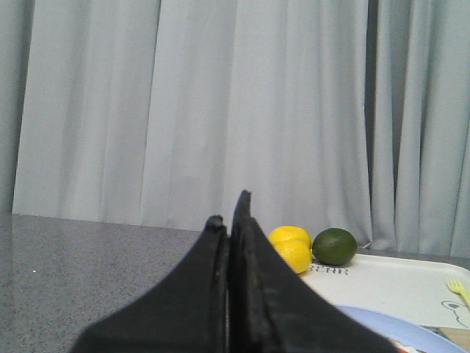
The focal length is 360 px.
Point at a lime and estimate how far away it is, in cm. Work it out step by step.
Location: (335, 245)
Opposite edges: (334, 228), (334, 265)
Size in pixels = 265 - 228 = 37 px
Physical size: about 6.6 cm
Distance from the camera = focal length * physical size / size in pixels = 360 * 6.6 / 37 = 64.2 cm
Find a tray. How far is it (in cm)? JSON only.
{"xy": [407, 290], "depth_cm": 59.2}
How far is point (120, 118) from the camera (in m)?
0.800
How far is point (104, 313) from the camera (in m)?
0.434
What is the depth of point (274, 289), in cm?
7.4
